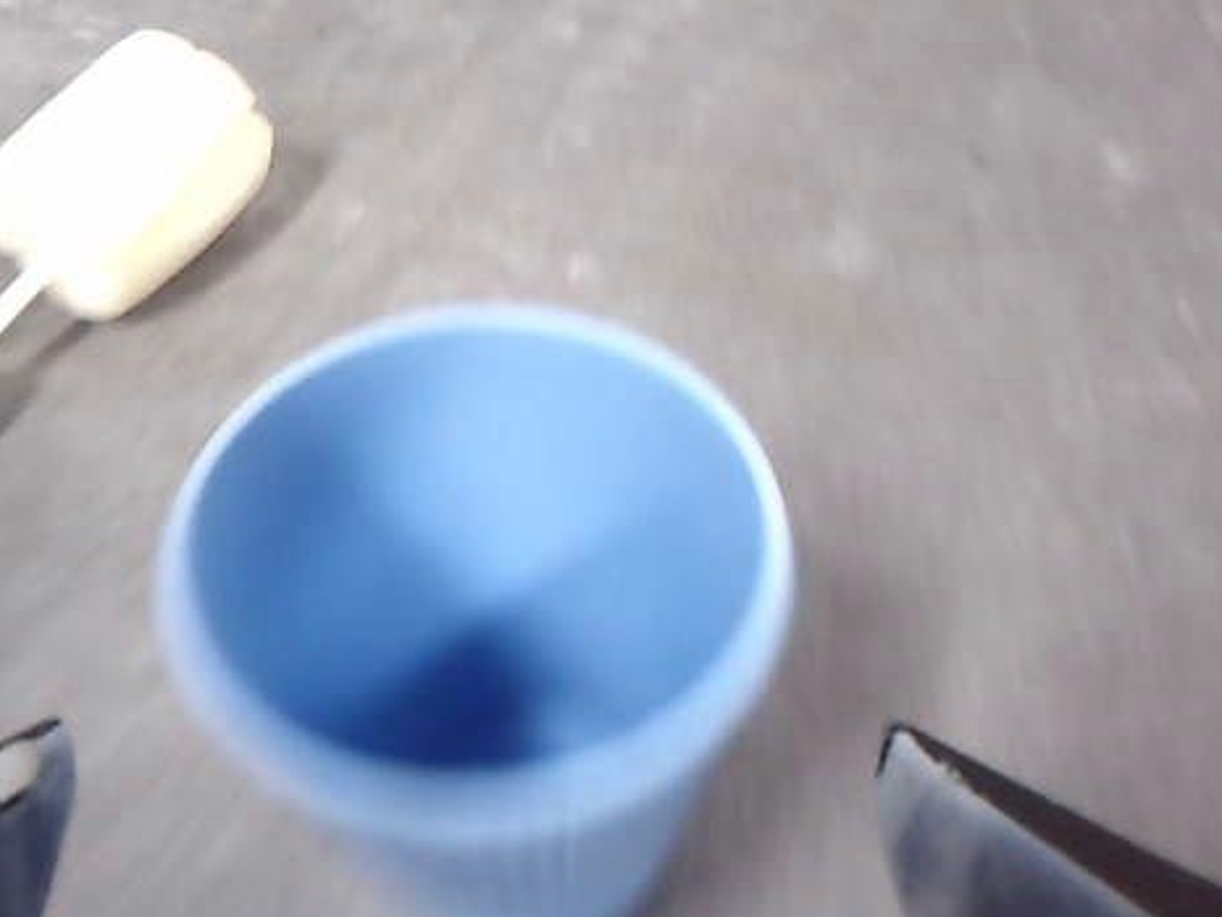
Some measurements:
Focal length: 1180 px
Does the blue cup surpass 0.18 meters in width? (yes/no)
No

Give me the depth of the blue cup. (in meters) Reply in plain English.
I'd estimate 0.217 meters.

